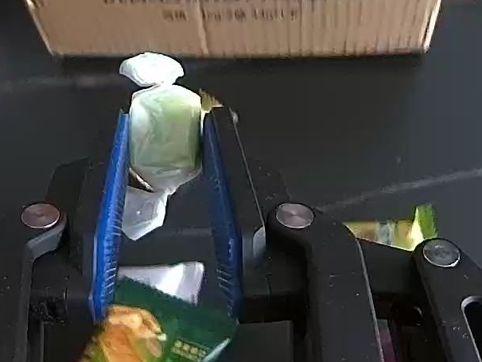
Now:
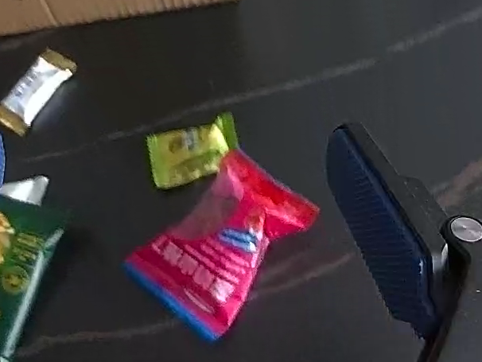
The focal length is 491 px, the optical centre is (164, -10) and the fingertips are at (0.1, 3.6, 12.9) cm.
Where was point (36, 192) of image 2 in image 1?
[190, 284]
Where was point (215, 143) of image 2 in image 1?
[414, 243]
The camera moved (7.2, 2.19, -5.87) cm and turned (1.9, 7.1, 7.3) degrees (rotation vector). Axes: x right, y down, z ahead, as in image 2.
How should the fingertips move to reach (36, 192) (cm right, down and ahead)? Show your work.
Match in image 1: (190, 284)
Lens distortion: too large to triangulate
Depth ≈ 23.8 cm
Right of the camera ≈ -6.7 cm
Down from the camera ≈ 10.7 cm
Offset = (right, down, depth) - fingertips = (-6.7, 10.7, 23.8) - (0.1, 3.6, 12.9) = (-6.8, 7.1, 10.9) cm
Between the fingers? no
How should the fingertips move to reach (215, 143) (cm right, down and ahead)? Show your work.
Match in image 1: (414, 243)
Lens distortion: too large to triangulate
Depth ≈ 23.5 cm
Right of the camera ≈ 2.6 cm
Down from the camera ≈ 7.6 cm
Offset = (right, down, depth) - fingertips = (2.6, 7.6, 23.5) - (0.1, 3.6, 12.9) = (2.5, 4.0, 10.6) cm
Between the fingers? no
